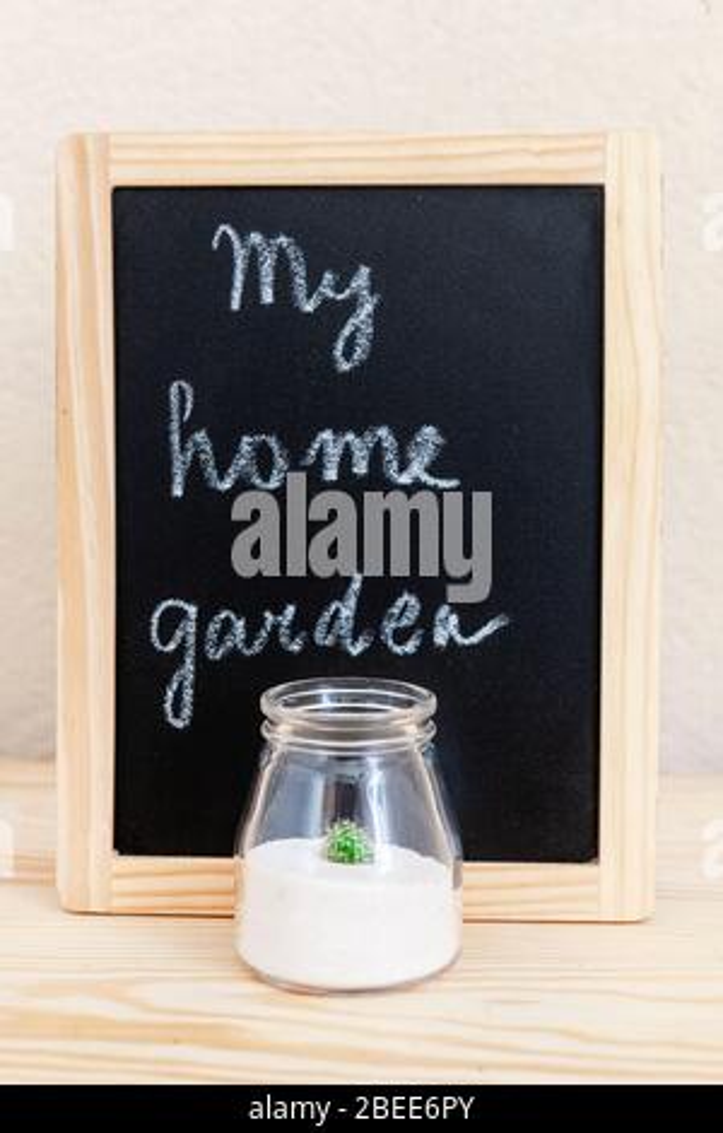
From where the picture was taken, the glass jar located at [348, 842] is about 620 millimetres away.
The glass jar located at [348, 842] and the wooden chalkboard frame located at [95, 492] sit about 142 millimetres from each other.
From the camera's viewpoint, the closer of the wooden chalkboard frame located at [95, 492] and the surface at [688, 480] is the wooden chalkboard frame located at [95, 492].
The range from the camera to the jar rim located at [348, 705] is 666 millimetres.
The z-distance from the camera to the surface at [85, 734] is 672 millimetres.
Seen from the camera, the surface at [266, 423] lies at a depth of 673 millimetres.
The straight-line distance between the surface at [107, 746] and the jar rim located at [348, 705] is 79 millimetres.
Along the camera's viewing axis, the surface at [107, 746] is 673 millimetres out.
